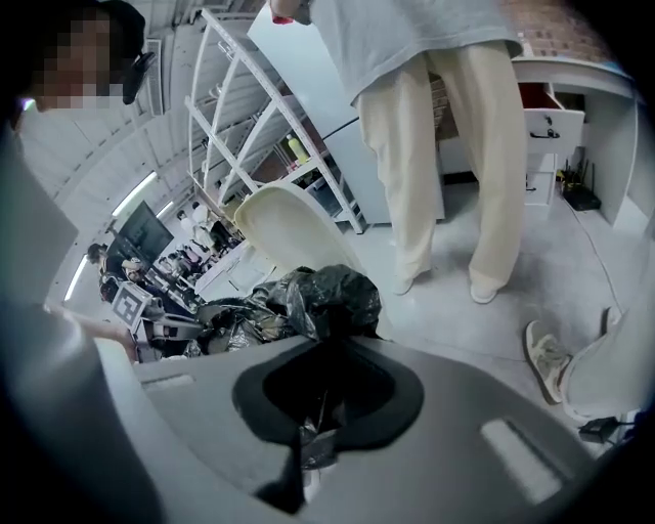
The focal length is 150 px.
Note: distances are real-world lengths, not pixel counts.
dist the point at (232,257) to the point at (301,156)	1.06 m
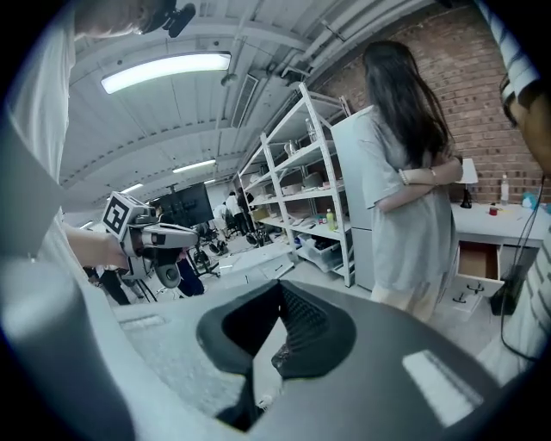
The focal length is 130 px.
dist the point at (271,200) to the point at (362,228)	1.48 m
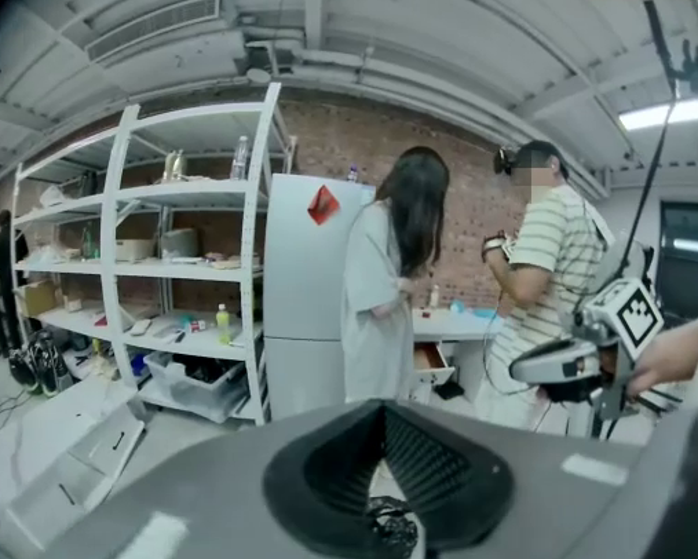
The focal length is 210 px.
dist the point at (190,276) to the point at (357,338)	0.90 m
